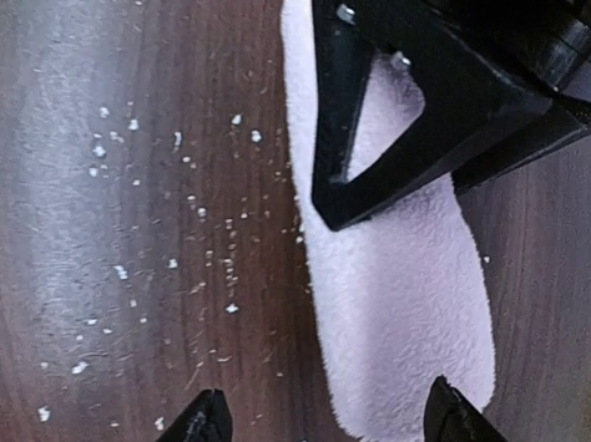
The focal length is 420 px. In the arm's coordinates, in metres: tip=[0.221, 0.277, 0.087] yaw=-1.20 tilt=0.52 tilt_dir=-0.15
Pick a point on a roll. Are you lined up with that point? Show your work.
Roll: at (404, 300)
Spot straight below the gripper: (277, 327)
Offset right in the picture ≈ 0.027 m
Offset up in the picture ≈ 0.022 m
Picture right, in the arm's axes = (cos(yaw), sin(yaw)) = (cos(-1.20), sin(-1.20)) = (0.362, -0.932)
Picture up, in the arm's axes = (-sin(yaw), cos(yaw)) = (0.932, 0.362)
Move = offset right × picture right + offset up × picture up = 0.027 × (0.362, -0.932) + 0.022 × (0.932, 0.362) = (0.030, -0.017) m
Target = tip + move = (0.221, 0.277) + (0.030, -0.017) = (0.251, 0.260) m
Length of the move = √(0.030² + (-0.017)²) = 0.034 m
Lined up (within 0.02 m)? 0.034 ≥ 0.02, so no
